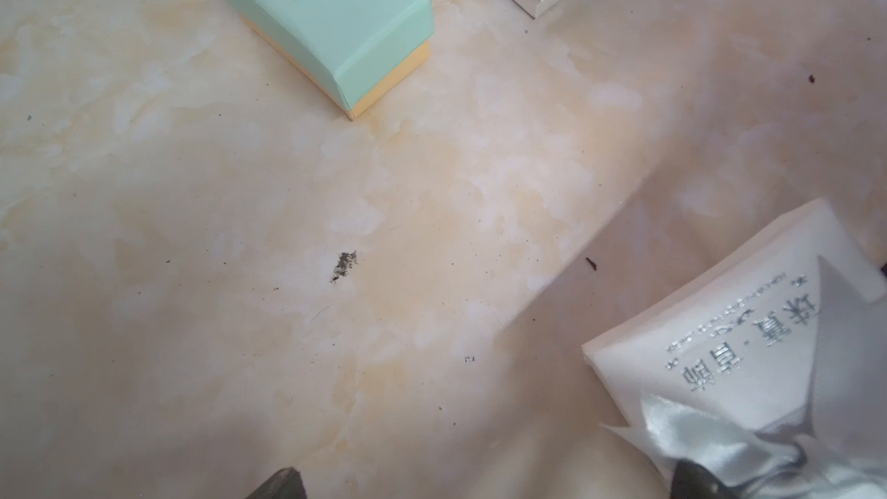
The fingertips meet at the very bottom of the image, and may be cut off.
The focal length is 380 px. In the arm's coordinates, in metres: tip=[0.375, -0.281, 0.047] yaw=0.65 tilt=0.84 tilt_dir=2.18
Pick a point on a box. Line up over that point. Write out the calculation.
Box: at (329, 6)
Going straight down, the gripper lands at: (480, 474)
Error right in the image: about -0.060 m
Error up in the image: about 0.157 m
Image right, in the arm's axes = (cos(yaw), sin(yaw)) = (cos(0.65), sin(0.65)) = (0.796, 0.605)
Image up, in the arm's axes = (-sin(yaw), cos(yaw)) = (-0.605, 0.796)
Move = error right * image right + error up * image up = -0.060 * (0.796, 0.605) + 0.157 * (-0.605, 0.796) = (-0.143, 0.089) m
New position = tip + move = (0.375, -0.281) + (-0.143, 0.089) = (0.232, -0.192) m
Distance to move = sqrt((-0.143)^2 + 0.089^2) = 0.168 m
Lined up before moving (within 0.02 m)? 0.168 >= 0.02, so no
